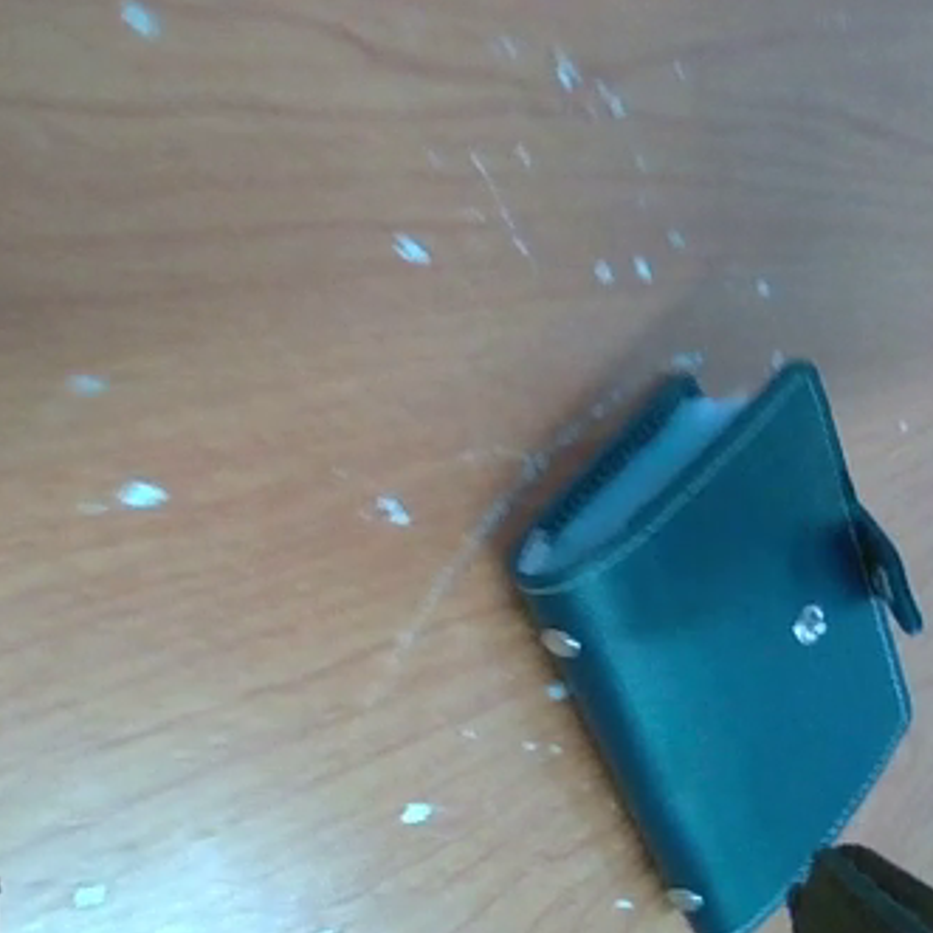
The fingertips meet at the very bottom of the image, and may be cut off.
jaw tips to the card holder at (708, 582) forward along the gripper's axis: 4.6 inches
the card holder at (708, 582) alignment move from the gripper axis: 2.5 inches to the right; 1.2 inches down
